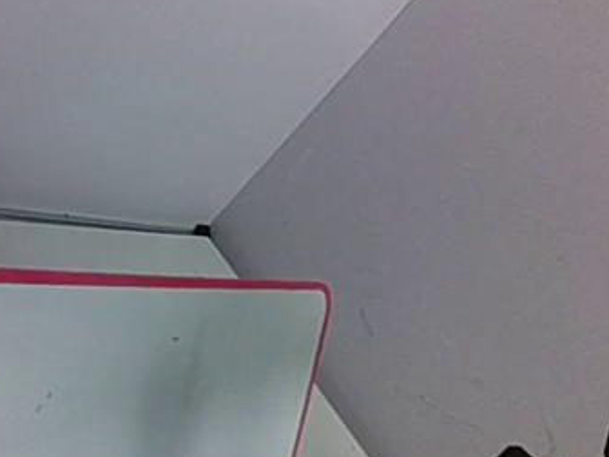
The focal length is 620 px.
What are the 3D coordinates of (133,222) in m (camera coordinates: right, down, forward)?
(-0.254, -0.010, 0.894)

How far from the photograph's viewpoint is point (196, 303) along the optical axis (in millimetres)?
340

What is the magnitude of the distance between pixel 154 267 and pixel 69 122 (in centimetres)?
23.9

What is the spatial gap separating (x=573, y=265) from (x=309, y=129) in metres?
0.460

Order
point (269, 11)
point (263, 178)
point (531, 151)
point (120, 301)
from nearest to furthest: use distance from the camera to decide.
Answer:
point (120, 301) < point (269, 11) < point (531, 151) < point (263, 178)

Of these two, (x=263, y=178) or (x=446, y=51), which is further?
(x=263, y=178)

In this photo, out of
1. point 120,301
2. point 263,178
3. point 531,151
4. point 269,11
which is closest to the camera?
point 120,301

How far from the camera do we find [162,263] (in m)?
0.835

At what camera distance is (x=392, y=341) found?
0.888m

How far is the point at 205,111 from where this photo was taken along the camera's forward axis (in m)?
0.812

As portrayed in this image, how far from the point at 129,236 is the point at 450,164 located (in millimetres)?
466

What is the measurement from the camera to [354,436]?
0.897 meters

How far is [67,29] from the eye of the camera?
56.9 cm

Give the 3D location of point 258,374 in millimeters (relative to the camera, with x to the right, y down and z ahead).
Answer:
(-31, 99, 413)

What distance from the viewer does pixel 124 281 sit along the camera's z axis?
0.289 meters

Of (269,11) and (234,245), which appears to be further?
(234,245)

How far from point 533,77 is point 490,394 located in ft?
1.456

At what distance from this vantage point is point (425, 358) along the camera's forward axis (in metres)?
0.863

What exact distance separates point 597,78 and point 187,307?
2.283ft

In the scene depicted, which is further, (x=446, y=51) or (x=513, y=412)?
(x=446, y=51)

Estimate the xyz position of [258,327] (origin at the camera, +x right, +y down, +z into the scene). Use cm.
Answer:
(-3.0, 6.5, 40.0)

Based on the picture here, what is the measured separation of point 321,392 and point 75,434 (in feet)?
2.249

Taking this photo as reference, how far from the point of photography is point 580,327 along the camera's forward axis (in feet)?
2.513
